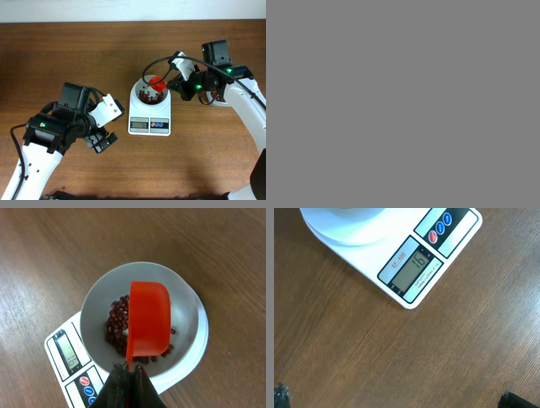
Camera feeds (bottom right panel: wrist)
which way to nudge the arm for the scale at pixel (x=424, y=257), left or right
1: right
2: left

1

Advance the TCP 28 centimeters along its approach direction: would it remain short of the scale at pixel (x=424, y=257)?
1: Yes
2: No

2

End effector frame, image vertical: up or down toward the scale at pixel (x=424, y=257)?
1: up
2: down

1

